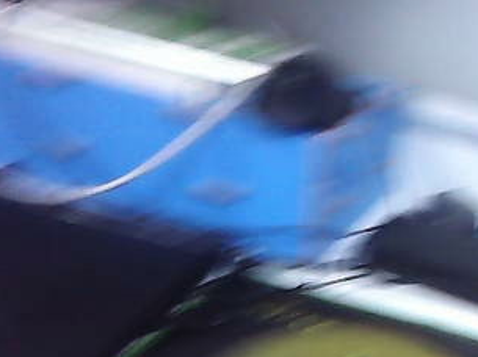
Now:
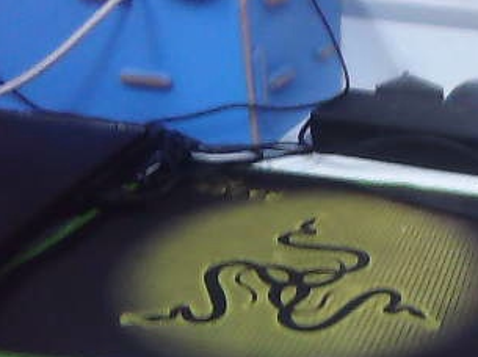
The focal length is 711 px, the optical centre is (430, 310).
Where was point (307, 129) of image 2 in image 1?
[357, 251]
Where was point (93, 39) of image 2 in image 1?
[172, 157]
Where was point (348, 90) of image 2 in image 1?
[398, 216]
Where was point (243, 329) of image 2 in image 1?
out of view
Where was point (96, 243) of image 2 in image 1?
out of view
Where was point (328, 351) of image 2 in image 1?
out of view
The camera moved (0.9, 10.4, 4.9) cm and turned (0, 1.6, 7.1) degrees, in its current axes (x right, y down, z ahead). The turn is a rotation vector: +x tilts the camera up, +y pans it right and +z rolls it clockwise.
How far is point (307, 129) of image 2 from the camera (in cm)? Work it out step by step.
Match in image 1: (357, 251)
Lens distortion: small
With the camera's turn undone = (357, 251) rotated by (0, -1.6, -7.1) degrees = (330, 262)
Disparity in y = 262 - 129 = 133 px
Pixels from centre = 262 - 310 = -48 px
Depth = (focal length * move down - pixels from centre * move ahead) / disparity = (711 * 10.4 - (-48) * 4.9) / 133 = (7394.4 - (-235.2)) / 133 = 7629.6 / 133 = 57.4 cm
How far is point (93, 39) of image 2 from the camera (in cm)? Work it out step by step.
Match in image 1: (172, 157)
Lens distortion: small
With the camera's turn undone = (172, 157) rotated by (0, -1.6, -7.1) degrees = (132, 190)
Disparity in y = 190 - 39 = 151 px
Pixels from centre = 190 - 310 = -120 px
Depth = (focal length * move down - pixels from centre * move ahead) / disparity = (711 * 10.4 - (-120) * 4.9) / 151 = (7394.4 - (-588)) / 151 = 7982.4 / 151 = 52.9 cm
